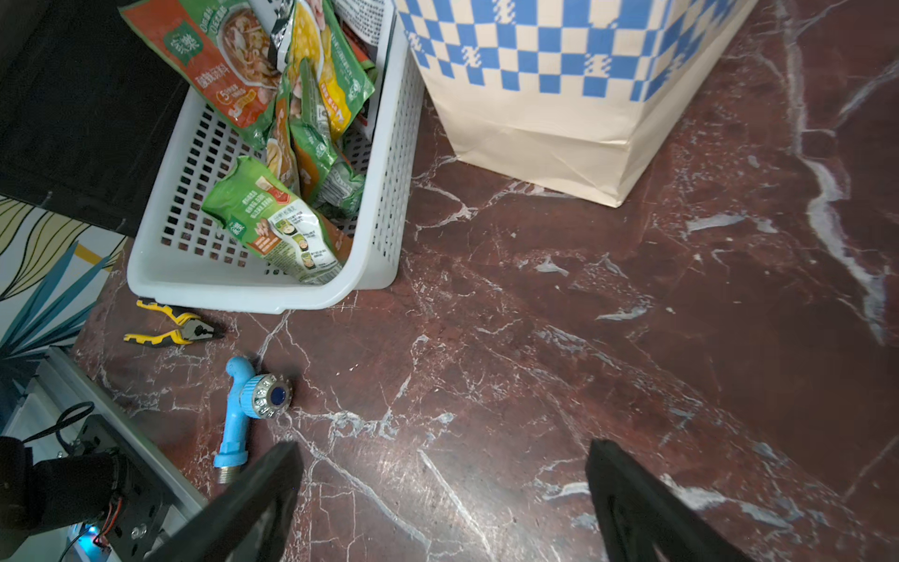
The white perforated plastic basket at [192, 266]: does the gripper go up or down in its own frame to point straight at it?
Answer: Go down.
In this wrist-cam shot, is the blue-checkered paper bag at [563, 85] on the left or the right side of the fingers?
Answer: Right, I think.
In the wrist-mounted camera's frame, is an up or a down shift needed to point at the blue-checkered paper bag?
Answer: Head up to aim at the blue-checkered paper bag.
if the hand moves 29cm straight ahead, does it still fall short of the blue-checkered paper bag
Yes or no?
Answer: no
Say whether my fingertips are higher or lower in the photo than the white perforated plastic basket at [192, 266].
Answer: The fingertips are lower in the photo.
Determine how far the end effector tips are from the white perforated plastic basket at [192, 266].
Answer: The gap is 34.8cm.
